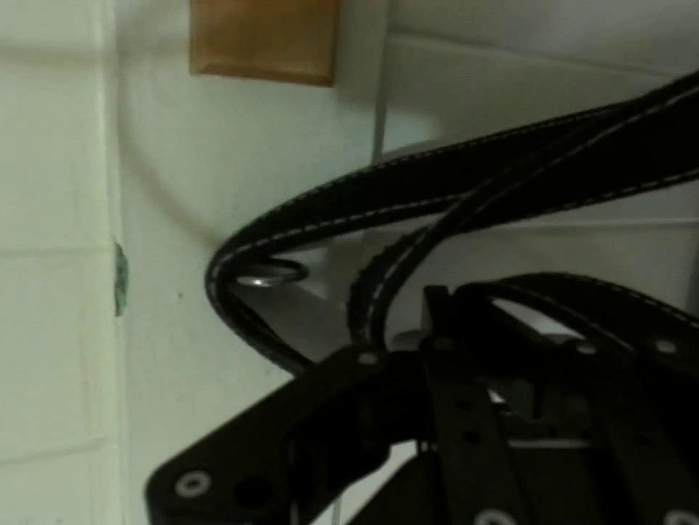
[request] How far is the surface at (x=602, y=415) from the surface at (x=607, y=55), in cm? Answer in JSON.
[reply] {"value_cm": 23.1}
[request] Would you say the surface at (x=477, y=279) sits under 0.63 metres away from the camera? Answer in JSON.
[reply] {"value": true}
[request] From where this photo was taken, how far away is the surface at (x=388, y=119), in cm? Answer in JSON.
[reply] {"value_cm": 22.4}
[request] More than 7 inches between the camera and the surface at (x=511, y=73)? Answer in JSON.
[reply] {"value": true}
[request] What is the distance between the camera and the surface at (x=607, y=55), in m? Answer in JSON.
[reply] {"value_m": 0.265}
